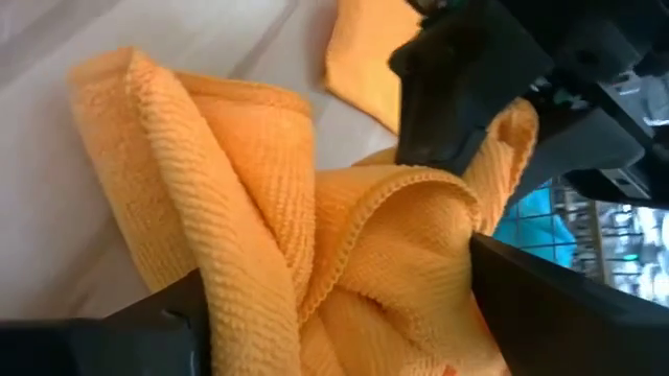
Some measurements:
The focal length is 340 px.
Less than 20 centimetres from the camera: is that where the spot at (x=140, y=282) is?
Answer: Yes.
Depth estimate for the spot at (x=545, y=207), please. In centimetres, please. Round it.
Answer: 32 centimetres.
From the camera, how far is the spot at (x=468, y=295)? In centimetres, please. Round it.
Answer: 9 centimetres.
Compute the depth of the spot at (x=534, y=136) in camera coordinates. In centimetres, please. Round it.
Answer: 11 centimetres.
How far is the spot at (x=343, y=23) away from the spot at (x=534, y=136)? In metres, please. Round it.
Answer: 0.13 metres.
